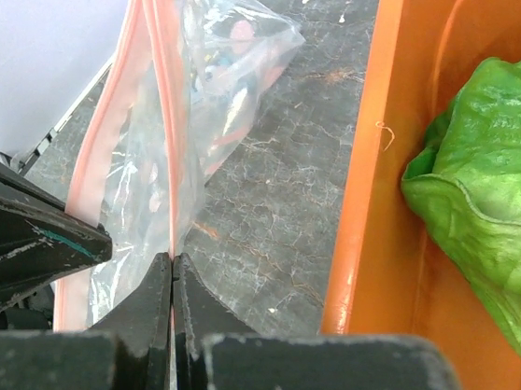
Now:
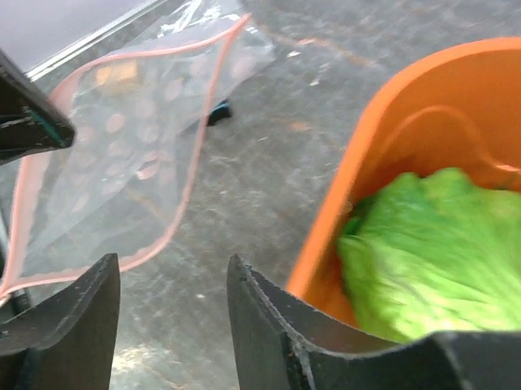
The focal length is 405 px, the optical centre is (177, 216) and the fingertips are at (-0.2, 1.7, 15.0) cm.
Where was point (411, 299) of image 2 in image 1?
out of view
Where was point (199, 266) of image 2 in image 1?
[262, 274]
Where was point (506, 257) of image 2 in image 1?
out of view
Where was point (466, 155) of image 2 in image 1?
out of view
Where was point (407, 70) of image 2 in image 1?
out of view
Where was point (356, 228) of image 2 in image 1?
[431, 163]
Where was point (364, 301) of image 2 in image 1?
[476, 269]
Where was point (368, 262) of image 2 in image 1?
[459, 207]
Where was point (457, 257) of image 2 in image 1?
out of view
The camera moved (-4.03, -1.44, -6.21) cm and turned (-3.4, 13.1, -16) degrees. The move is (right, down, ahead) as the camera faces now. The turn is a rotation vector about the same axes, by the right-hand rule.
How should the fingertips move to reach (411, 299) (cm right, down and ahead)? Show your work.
Match in image 1: out of view, so can't triangulate
Estimated depth: about 20.5 cm
Right of the camera: about 12.0 cm
Down from the camera: about 4.3 cm
From the fingertips = (right, down, depth) - fingertips = (12.0, 4.3, 20.5) - (-0.2, 1.7, 15.0) = (12.2, 2.6, 5.5) cm
Between the fingers? no
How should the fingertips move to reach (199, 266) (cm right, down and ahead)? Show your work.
Match in image 1: (262, 274)
Lens distortion: small
Corrected for the turn = (262, 274) rotated by (3.4, -13.1, 16) degrees = (154, 257)
Parallax in x = 154 - 199 = -45 px
Pixels from centre = 154 - 177 = -23 px
Depth = (focal length * move right - pixels from centre * move ahead) / parallax = (405 * (-4.03) - (-23) * (-6.21)) / (-45) = (-1632.15 - 142.83) / (-45) = -1774.98 / (-45) = 39.4 cm
Right of the camera = (x - centre x) * depth / focal length = (199 - 177) * 39.4 / 405 = 2.1 cm
Down from the camera = (y - centre y) * depth / focal length = (266 - 216) * 39.4 / 405 = 4.9 cm
From the fingertips = (right, down, depth) - fingertips = (2.1, 4.9, 39.4) - (-0.2, 1.7, 15.0) = (2.3, 3.2, 24.4) cm
Between the fingers? no
